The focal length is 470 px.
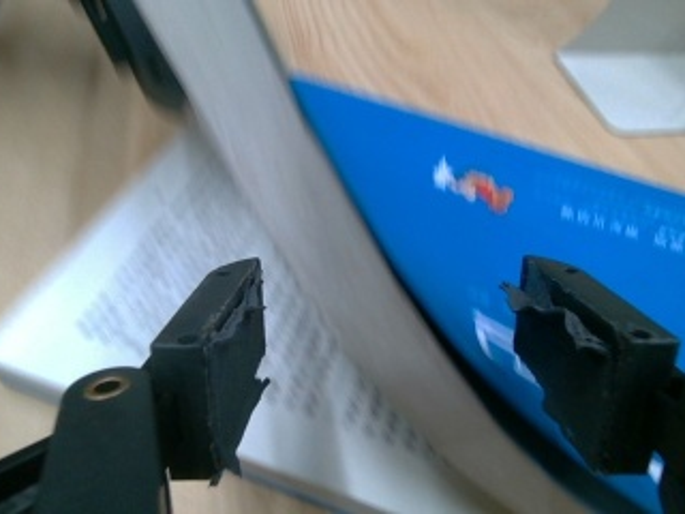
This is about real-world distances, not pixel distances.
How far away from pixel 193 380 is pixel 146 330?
0.109 meters

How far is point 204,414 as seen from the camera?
0.214 ft

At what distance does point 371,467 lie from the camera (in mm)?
145

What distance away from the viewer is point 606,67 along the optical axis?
0.322m

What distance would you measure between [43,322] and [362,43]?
249 millimetres

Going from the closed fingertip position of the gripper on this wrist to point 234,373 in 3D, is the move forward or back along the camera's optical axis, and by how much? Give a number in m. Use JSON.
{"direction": "back", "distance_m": 0.037}

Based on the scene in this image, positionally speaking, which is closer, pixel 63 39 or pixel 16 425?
pixel 16 425

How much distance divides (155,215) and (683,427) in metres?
0.186

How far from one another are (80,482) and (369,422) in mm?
115

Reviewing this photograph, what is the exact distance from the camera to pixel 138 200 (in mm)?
198

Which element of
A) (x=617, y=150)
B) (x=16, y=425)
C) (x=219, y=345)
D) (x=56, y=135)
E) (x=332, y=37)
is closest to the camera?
(x=219, y=345)

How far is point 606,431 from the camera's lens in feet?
0.228

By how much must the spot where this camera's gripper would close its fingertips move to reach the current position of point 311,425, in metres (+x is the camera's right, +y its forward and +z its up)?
(-0.021, 0.039, -0.048)

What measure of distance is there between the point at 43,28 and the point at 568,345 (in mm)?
331

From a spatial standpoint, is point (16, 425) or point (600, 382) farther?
point (16, 425)

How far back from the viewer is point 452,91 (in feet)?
0.939

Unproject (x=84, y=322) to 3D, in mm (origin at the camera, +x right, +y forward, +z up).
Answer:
(-88, 161, -22)

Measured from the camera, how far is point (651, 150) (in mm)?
274

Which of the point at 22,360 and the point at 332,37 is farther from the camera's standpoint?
the point at 332,37

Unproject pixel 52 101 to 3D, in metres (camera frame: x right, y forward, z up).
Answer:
(-0.149, 0.241, 0.080)

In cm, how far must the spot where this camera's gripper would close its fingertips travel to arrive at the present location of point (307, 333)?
6.8

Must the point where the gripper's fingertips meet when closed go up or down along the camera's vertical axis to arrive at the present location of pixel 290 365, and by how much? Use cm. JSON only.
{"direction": "down", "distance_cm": 3.1}

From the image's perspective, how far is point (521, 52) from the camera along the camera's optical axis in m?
0.324

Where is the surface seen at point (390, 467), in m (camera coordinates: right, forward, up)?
(0.015, 0.145, -0.066)

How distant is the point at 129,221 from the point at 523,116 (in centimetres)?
22.7

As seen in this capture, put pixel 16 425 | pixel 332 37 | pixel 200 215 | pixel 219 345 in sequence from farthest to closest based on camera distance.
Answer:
pixel 332 37, pixel 200 215, pixel 16 425, pixel 219 345

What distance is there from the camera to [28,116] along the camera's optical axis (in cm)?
23.3
